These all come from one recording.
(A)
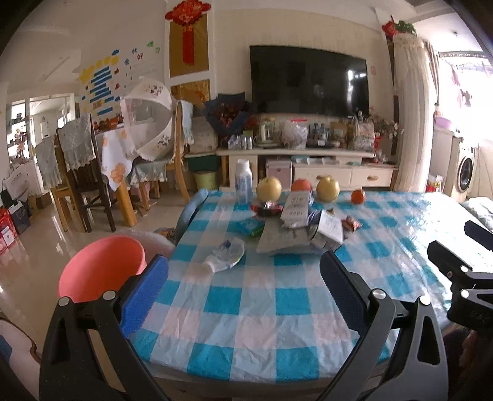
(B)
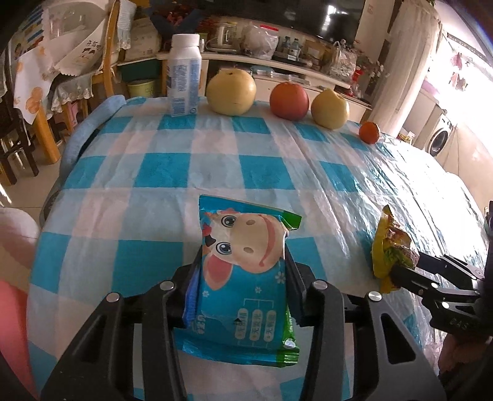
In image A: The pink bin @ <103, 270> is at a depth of 13.1 inches.
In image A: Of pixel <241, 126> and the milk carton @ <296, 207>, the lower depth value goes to the milk carton @ <296, 207>.
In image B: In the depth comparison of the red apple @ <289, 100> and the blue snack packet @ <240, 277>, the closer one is the blue snack packet.
